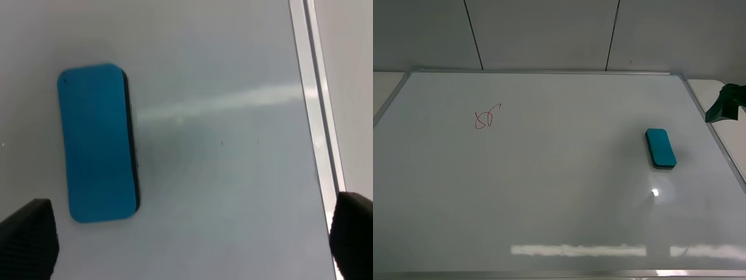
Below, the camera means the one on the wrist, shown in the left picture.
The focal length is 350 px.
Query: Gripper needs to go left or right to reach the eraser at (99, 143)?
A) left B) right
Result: A
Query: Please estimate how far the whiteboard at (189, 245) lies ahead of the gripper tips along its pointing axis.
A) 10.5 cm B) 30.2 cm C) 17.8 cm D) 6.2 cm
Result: A
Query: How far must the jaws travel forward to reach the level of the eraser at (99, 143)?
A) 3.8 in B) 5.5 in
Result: B
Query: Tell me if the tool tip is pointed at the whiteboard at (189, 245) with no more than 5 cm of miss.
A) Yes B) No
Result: B
